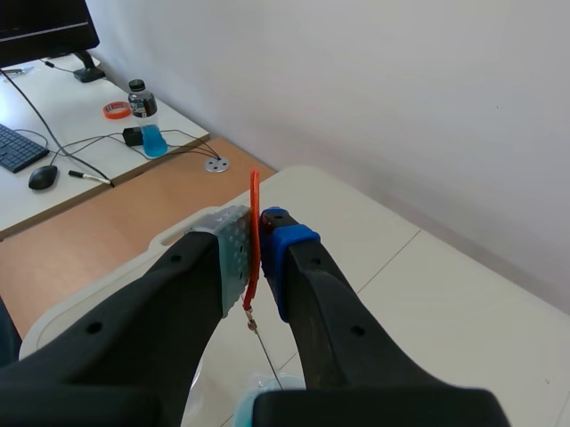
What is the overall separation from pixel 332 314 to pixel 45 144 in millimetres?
1276

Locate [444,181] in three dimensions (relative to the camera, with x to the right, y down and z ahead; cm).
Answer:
(29.3, -5.8, 65.9)

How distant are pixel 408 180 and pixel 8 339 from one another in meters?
1.04

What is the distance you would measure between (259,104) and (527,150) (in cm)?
62.9

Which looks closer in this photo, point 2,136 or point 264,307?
point 264,307

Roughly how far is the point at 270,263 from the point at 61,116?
4.482 ft

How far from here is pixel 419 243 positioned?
0.56 metres

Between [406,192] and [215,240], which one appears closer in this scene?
[215,240]

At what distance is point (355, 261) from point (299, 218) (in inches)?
4.77

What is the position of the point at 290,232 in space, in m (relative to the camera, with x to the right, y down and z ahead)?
(0.000, 0.006, 0.105)

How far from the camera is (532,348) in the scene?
0.44 meters

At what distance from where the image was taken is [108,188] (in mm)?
957

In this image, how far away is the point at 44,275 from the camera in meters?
0.76

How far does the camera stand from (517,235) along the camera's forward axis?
61.1 cm

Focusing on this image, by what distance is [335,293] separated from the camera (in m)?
0.08

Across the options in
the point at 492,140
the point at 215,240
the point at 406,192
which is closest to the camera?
the point at 215,240

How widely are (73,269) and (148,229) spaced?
0.597 feet

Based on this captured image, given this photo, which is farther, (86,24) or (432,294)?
(86,24)

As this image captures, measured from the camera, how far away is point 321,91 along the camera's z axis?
759 millimetres

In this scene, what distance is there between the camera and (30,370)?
0.05 m

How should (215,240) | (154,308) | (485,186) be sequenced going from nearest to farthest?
(154,308) < (215,240) < (485,186)

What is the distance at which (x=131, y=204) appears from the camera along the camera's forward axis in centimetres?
91.2

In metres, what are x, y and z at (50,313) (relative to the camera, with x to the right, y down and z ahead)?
(-0.318, 0.136, 0.455)
